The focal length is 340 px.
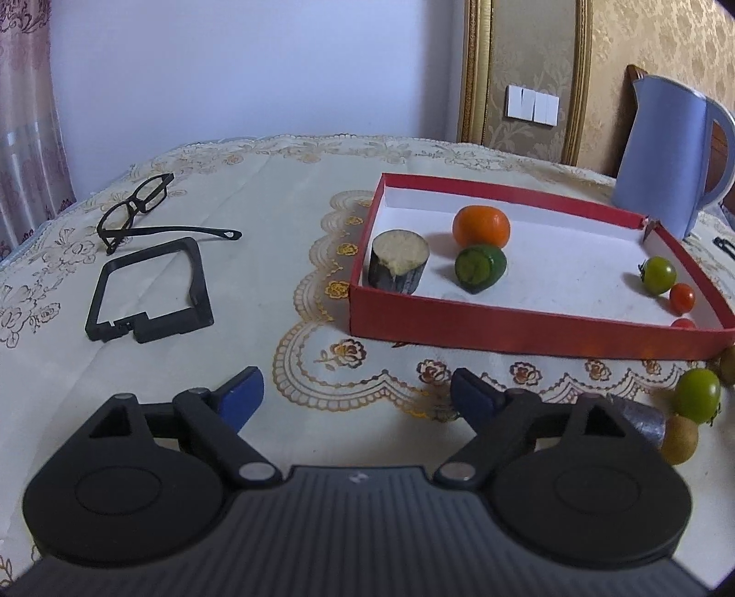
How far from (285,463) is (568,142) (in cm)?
105.3

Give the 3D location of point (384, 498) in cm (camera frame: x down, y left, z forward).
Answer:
(3.7, -0.5, 5.3)

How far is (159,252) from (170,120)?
2.484 ft

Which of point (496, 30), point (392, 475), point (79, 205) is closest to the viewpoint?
point (392, 475)

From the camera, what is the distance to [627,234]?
0.29 meters

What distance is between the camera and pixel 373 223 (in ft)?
0.81

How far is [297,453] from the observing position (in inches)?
5.03

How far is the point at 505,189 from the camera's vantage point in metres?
0.30

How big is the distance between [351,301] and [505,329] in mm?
79

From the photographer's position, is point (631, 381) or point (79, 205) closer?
point (631, 381)

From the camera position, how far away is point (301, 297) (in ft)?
0.69

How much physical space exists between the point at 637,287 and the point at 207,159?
589 millimetres

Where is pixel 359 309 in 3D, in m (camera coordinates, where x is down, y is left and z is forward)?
(0.010, 0.000, 0.172)

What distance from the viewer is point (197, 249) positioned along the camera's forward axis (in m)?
0.25

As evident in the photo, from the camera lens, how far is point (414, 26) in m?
0.68

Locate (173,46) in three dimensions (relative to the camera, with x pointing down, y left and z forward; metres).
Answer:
(-0.648, 0.492, 0.639)

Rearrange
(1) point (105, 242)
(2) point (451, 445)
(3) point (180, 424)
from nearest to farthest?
(3) point (180, 424) < (2) point (451, 445) < (1) point (105, 242)

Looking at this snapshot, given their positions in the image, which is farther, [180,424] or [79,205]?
[79,205]

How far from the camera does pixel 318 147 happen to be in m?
0.52

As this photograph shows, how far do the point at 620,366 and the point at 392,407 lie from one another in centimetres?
14.5

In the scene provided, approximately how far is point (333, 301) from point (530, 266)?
154 millimetres

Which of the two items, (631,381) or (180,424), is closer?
(180,424)

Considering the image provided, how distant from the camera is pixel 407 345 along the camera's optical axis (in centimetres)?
18.0
